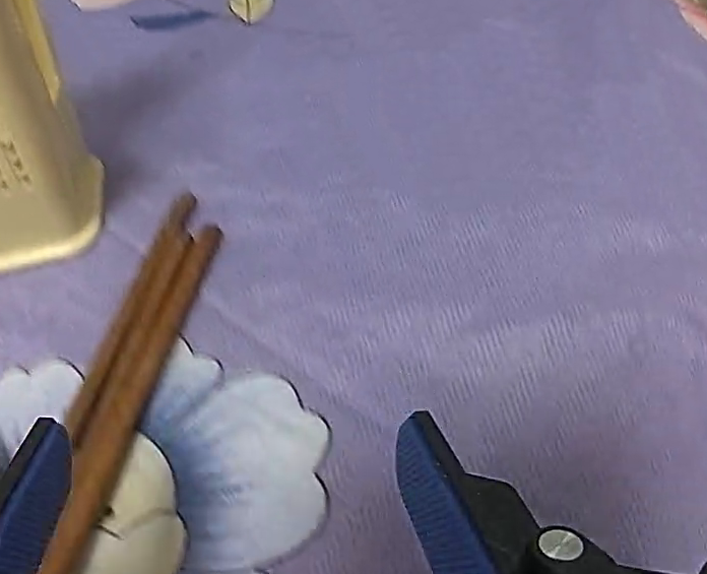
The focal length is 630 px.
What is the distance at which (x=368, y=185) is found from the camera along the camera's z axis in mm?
231

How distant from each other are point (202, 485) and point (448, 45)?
0.789 feet

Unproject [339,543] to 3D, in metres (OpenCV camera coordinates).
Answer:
(-0.002, 0.063, 0.145)

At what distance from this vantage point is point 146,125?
0.272m

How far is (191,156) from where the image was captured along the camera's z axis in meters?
0.253

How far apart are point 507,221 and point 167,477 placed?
5.41 inches

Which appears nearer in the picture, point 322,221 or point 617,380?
point 617,380

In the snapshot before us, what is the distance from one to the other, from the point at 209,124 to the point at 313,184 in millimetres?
68

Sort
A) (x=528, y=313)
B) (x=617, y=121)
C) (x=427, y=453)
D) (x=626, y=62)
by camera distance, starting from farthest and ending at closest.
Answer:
(x=626, y=62), (x=617, y=121), (x=528, y=313), (x=427, y=453)

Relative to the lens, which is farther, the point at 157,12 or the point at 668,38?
the point at 157,12

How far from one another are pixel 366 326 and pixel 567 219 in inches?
3.21

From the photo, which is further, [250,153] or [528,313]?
[250,153]

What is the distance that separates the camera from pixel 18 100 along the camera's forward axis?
6.69 inches

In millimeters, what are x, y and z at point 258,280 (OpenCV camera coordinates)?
(-31, -2, 205)

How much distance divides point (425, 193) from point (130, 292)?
0.359 feet

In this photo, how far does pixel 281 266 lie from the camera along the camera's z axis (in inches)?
8.19

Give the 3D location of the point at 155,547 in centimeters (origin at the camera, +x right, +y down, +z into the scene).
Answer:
(-4.9, 6.8, 14.6)

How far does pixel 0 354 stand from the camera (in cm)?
18.8

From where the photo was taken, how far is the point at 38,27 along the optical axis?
0.188m

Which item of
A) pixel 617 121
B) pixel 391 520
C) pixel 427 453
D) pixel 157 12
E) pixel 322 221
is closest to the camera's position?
pixel 427 453

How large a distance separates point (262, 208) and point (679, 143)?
0.173m

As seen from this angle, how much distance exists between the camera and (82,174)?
22.6 cm

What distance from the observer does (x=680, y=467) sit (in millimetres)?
146
